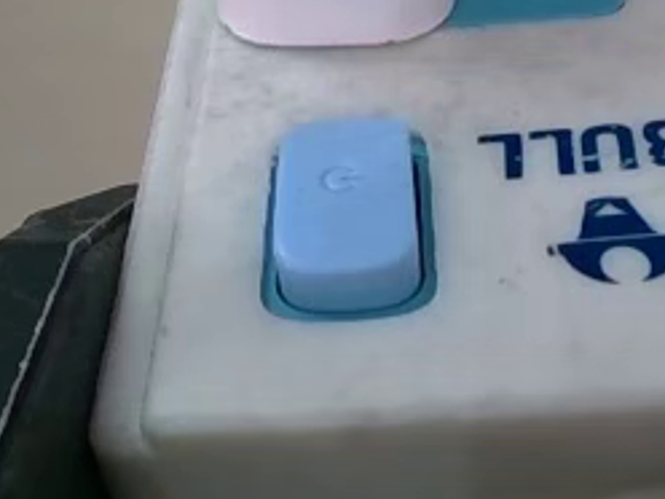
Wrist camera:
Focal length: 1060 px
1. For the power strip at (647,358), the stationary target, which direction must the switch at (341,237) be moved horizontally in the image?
right
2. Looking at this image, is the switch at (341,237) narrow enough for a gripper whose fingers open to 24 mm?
yes
